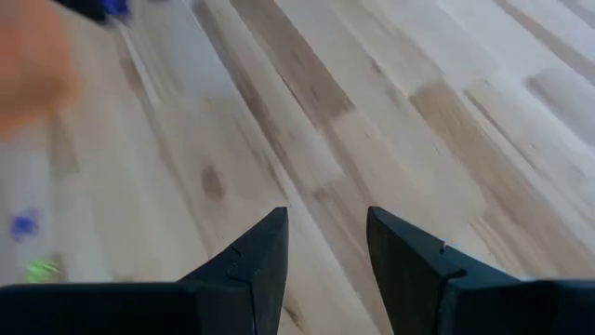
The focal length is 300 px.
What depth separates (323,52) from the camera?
0.31 meters

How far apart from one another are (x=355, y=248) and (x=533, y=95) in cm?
20.8

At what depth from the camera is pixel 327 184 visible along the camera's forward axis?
266 mm

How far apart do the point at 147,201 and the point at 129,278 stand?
0.07 metres

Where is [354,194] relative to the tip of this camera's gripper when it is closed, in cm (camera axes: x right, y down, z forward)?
(3.3, 0.5, 15.1)

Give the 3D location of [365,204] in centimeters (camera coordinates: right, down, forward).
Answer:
(5.2, 3.1, 25.6)

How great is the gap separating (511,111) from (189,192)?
0.30 metres

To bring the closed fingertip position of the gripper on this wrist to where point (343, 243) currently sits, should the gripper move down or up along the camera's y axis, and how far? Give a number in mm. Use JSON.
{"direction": "down", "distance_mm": 44}

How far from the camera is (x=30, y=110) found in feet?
1.11

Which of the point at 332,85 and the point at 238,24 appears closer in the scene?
the point at 332,85

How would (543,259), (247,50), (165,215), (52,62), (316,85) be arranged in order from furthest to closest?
(52,62), (247,50), (316,85), (165,215), (543,259)

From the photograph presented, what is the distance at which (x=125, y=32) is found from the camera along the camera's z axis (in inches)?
14.34

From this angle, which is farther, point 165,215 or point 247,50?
point 247,50

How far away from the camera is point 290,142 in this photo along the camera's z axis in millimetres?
284

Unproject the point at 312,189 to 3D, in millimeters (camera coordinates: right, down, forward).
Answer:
(8, 20, 267)

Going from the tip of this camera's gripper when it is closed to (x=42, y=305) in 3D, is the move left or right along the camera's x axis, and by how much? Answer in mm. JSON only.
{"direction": "left", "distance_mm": 41}

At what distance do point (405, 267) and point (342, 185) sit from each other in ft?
0.62

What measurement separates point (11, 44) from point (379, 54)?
460 millimetres

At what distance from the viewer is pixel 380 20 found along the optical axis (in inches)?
12.38

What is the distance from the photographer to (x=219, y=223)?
269 millimetres

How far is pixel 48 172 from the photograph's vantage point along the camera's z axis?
0.31 meters

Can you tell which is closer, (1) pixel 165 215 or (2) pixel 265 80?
(1) pixel 165 215

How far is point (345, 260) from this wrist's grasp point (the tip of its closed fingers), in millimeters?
148

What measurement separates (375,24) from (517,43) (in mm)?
135

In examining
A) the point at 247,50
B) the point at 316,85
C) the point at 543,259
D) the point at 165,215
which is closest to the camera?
the point at 543,259

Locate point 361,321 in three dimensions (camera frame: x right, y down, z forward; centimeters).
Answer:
(4.3, 11.7, 22.8)

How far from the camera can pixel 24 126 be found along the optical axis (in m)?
0.34
